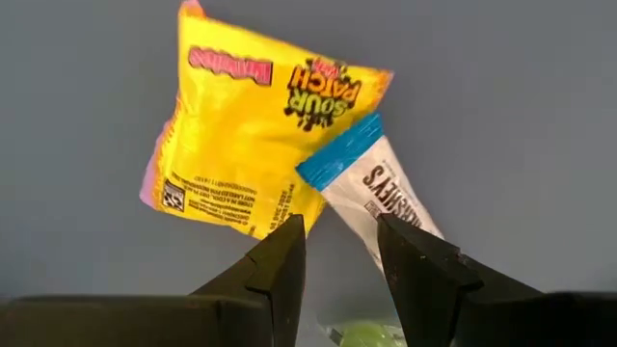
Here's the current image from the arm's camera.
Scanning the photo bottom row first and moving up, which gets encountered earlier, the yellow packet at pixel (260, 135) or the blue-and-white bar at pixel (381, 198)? the blue-and-white bar
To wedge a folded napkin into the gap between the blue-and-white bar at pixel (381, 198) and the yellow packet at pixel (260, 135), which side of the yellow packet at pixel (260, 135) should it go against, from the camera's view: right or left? right
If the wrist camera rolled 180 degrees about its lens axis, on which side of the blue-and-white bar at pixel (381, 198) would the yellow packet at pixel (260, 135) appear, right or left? right
